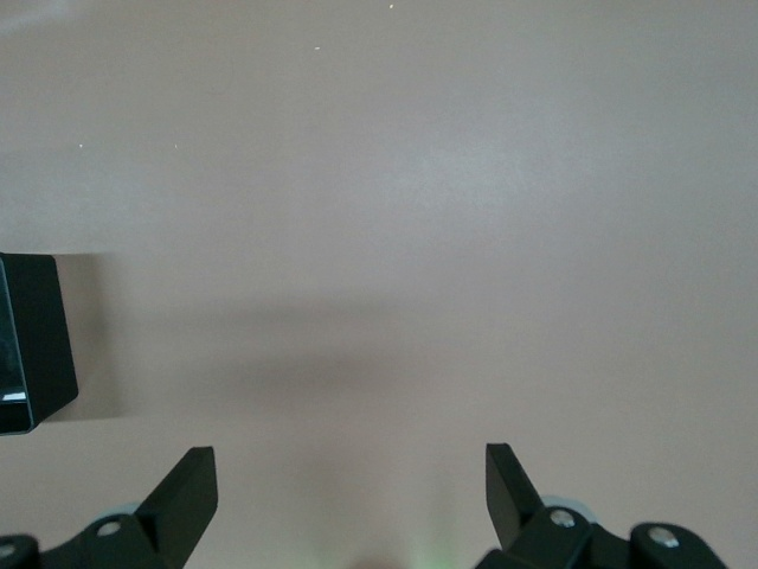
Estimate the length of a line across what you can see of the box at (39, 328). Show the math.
True size: about 22.8 cm
Edge pixels: (39, 255), (39, 423)
Apparent size = 423 - 255 = 168 px
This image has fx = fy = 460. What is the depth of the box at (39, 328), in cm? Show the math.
Distance = focal length * true size / apparent size = 460 * 22.8 / 168 = 62.4 cm
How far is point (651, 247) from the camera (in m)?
0.641
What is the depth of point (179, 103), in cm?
64.1
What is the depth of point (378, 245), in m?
0.656
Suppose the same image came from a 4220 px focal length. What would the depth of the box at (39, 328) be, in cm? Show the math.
Distance = focal length * true size / apparent size = 4220 * 22.8 / 168 = 572.7 cm
